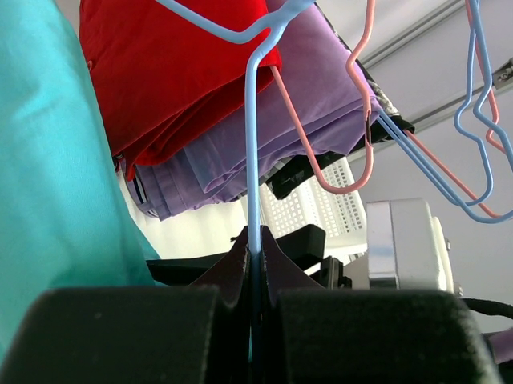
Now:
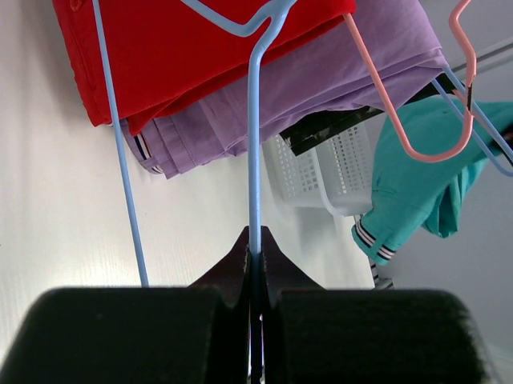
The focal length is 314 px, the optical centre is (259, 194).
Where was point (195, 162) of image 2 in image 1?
[186, 205]
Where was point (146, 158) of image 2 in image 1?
[143, 202]
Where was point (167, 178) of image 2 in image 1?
[161, 220]
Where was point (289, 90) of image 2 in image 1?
[260, 136]
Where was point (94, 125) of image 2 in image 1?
hidden
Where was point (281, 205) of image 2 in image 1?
hidden
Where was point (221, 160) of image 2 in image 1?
[211, 207]
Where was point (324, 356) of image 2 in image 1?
on the gripper
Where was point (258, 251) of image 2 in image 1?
on the gripper
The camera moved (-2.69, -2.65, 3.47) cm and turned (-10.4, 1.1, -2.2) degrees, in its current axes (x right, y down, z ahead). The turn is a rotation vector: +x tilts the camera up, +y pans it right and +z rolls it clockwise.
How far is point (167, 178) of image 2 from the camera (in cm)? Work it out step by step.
In image 1: (161, 220)
Lens distortion: small
Without the rotation = (161, 220) rotated by (10.4, -1.1, 2.2) degrees = (154, 159)
Disparity in y = 159 - 178 = -19 px
Pixels from centre = 159 - 194 = -35 px
Depth = (focal length * move down - pixels from centre * move ahead) / disparity = (314 * (-2.65) - (-35) * 3.47) / (-19) = (-832.1 - (-121.45)) / (-19) = -710.65 / (-19) = 37.4 cm
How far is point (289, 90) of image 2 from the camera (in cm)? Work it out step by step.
In image 1: (260, 136)
Lens distortion: small
Without the rotation = (260, 136) rotated by (10.4, -1.1, 2.2) degrees = (257, 74)
Disparity in x = 257 - 289 = -32 px
Pixels from centre = 257 - 259 = -2 px
Depth = (focal length * move right - pixels from centre * move ahead) / disparity = (314 * (-2.69) - (-2) * 3.47) / (-32) = (-844.66 - (-6.94)) / (-32) = -837.72 / (-32) = 26.2 cm
